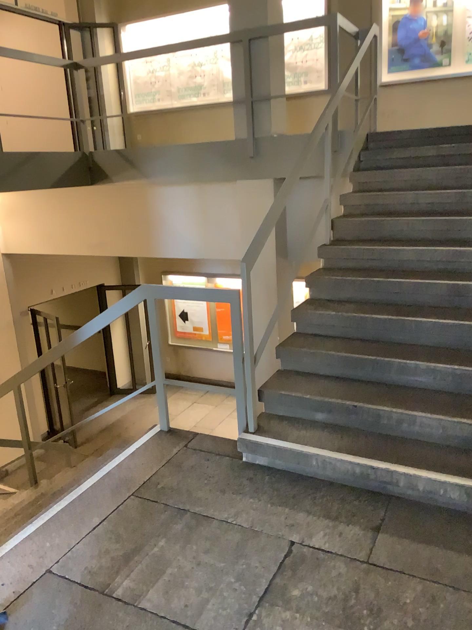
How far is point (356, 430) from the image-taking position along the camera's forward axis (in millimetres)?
2736

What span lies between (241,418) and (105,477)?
783 millimetres

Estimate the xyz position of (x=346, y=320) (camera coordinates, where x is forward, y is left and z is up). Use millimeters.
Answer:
(3264, -700, -74)

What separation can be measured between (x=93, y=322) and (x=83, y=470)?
90 centimetres

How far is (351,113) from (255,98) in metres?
0.86

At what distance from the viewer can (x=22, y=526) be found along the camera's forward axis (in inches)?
103

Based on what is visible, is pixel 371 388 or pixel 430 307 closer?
pixel 371 388

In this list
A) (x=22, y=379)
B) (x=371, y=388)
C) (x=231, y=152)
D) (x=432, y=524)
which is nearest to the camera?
(x=432, y=524)

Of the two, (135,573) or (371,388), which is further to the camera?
(371,388)

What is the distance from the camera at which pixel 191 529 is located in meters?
2.34

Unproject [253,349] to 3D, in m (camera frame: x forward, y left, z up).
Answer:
(2.89, -0.10, -0.23)

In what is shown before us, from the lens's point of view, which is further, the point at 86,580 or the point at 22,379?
the point at 22,379

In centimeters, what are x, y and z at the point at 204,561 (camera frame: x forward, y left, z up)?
(214, 13, -104)

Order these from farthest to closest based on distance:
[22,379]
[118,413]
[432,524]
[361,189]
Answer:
1. [361,189]
2. [22,379]
3. [118,413]
4. [432,524]

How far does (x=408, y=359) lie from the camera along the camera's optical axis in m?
2.94

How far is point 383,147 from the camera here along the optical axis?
4.64 m

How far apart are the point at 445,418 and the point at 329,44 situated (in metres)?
3.17

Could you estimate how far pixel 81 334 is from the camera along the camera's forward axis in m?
3.38

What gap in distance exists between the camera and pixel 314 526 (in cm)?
230

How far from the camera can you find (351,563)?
6.86 ft

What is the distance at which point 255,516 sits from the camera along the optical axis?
7.84 ft

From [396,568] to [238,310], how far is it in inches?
53.3

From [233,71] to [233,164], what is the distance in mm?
828
